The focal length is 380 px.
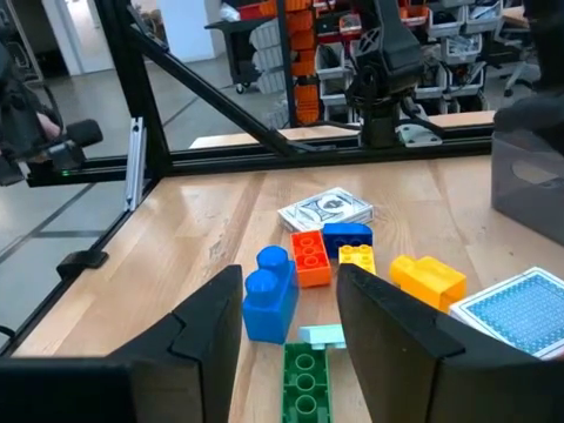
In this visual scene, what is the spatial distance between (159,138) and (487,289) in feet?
1.646

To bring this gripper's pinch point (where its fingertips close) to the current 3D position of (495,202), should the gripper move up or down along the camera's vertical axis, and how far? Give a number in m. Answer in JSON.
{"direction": "up", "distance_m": 0.029}

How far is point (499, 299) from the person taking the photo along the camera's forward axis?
303 millimetres

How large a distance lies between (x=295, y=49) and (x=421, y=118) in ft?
6.628

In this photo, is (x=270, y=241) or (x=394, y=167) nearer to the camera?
(x=270, y=241)

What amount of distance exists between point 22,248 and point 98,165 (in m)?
1.846

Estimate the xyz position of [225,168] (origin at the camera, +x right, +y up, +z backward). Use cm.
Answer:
(-9.4, 7.0, -61.8)

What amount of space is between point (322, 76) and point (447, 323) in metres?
2.515

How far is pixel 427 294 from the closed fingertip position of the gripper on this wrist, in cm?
23.6

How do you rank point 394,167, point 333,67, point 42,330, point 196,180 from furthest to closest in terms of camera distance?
point 333,67 → point 196,180 → point 394,167 → point 42,330

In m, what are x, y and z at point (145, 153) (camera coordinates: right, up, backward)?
(-0.219, 0.093, -0.593)

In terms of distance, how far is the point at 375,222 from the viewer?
44.8 centimetres

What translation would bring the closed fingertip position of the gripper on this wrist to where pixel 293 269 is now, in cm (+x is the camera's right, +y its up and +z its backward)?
(0.7, -3.2, -23.0)

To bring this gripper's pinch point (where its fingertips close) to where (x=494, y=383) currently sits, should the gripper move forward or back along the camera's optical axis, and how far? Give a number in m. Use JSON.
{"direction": "back", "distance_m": 0.061}

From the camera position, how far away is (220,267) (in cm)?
41.0

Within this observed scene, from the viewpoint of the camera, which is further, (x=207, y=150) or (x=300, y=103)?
(x=300, y=103)

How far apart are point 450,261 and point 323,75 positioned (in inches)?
87.93

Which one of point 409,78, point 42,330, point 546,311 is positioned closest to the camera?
point 546,311

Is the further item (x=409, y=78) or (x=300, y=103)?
(x=300, y=103)

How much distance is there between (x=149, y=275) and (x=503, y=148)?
1.283 feet

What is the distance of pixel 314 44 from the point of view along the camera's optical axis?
7.815ft

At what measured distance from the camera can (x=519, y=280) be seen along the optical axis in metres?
0.318

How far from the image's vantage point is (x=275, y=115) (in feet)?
9.106

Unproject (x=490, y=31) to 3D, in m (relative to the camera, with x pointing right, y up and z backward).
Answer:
(0.972, 0.844, -1.853)

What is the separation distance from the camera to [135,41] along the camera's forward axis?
52.5 cm

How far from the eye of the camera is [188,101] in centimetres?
392.4

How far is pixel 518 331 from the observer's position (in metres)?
0.276
